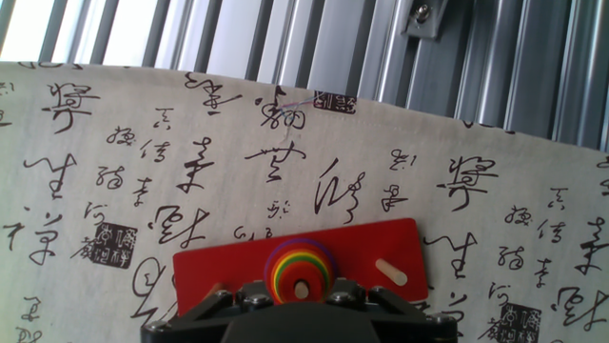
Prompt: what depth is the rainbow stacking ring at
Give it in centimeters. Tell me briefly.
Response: Roughly 26.2cm from the viewpoint.

